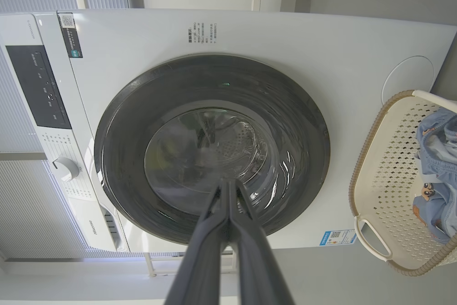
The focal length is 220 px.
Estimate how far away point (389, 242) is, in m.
0.411
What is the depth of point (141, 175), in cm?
46.4
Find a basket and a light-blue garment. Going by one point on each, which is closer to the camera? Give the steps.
Basket: pixel (386, 182), depth: about 48.2 cm
Light-blue garment: pixel (455, 129), depth: about 31.3 cm
Comparison: 31.3 < 48.2
Closer to the camera: light-blue garment
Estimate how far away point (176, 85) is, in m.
0.341
